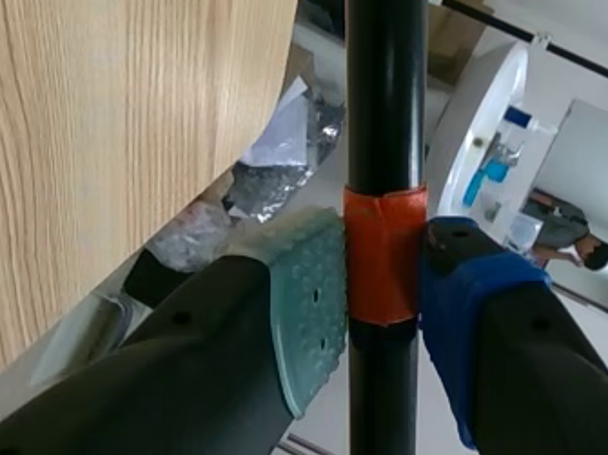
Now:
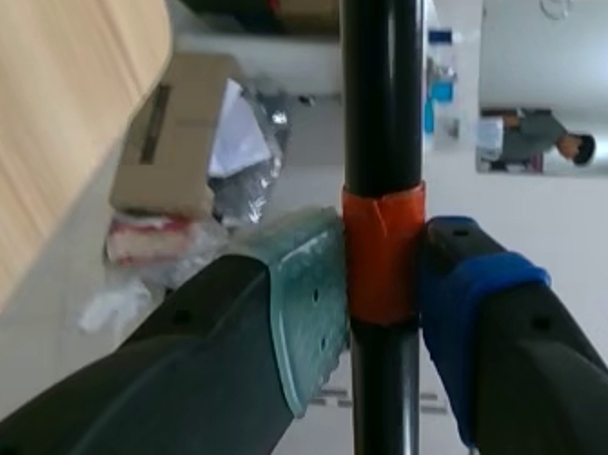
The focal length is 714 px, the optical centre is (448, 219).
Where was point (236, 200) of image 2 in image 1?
[253, 194]
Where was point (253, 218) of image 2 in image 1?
[261, 218]
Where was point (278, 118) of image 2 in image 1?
[328, 130]
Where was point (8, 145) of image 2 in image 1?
[12, 249]
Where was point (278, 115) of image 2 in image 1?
[330, 127]
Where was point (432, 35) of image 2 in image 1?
[509, 113]
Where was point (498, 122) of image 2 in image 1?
[537, 223]
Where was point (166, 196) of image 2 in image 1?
hidden
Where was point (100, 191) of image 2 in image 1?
hidden
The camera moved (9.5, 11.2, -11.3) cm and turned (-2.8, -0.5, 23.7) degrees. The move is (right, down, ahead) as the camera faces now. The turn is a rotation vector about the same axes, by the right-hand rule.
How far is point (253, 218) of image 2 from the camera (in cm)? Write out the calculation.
Same point in image 1: (261, 218)
Lens distortion: small
Without the rotation = (261, 218) rotated by (2.8, 0.5, -23.7) degrees = (276, 258)
Parallax in y = 258 − 218 = 40 px
Pixels from centre = 258 − 219 = 39 px
Depth = (focal length × move down − pixels from centre × move ahead) ÷ parallax = (714 × 11.2 − 39 × (-11.3)) ÷ 40 = (7996.8 − (-440.7)) ÷ 40 = 8437.5 ÷ 40 = 210.9 cm
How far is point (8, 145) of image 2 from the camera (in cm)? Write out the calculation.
Same point in image 1: (12, 249)
Lens distortion: too large to triangulate
Depth by eye ≈ 40.6 cm
